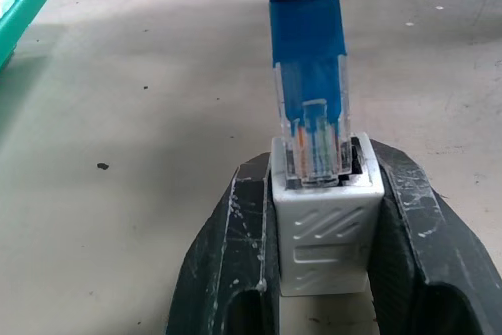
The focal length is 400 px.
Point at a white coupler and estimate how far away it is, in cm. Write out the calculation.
Position in the image: (323, 221)
Endpoints: (277, 218), (378, 211)
Apparent span = √((378 - 277)² + (218 - 211)²) = 101 px
Physical span ≈ 1.8 cm
Distance = focal length · physical span / apparent span = 400 · 1.8 / 101 = 7.1 cm
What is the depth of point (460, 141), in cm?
12.0
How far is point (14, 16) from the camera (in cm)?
14.2
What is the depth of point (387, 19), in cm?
17.6
